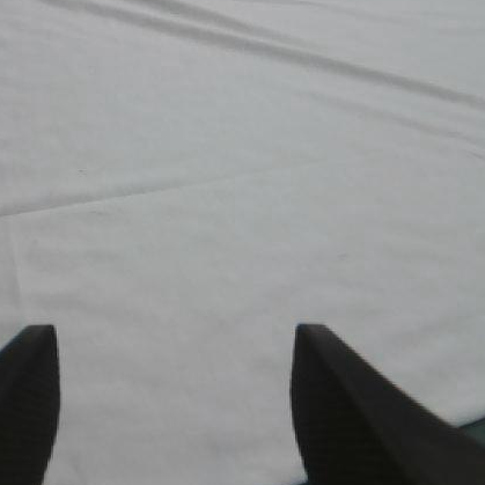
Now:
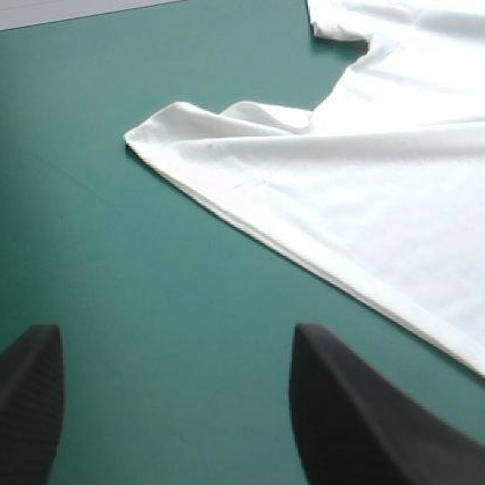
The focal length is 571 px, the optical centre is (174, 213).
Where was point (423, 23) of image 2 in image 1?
out of view
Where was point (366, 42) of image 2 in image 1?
out of view
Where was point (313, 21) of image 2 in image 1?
out of view
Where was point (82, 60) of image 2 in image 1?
out of view
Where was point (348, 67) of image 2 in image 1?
out of view
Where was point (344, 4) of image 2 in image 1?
out of view
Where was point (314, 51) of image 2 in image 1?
out of view
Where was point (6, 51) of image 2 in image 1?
out of view
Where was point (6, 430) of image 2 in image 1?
on the gripper
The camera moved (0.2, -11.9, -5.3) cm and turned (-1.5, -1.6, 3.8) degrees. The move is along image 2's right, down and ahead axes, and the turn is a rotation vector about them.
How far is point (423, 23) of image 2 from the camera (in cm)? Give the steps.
Same point in image 1: out of view, so can't triangulate
Depth: about 65.3 cm
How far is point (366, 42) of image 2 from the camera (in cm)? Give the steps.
Same point in image 1: out of view, so can't triangulate
Depth: about 63.3 cm
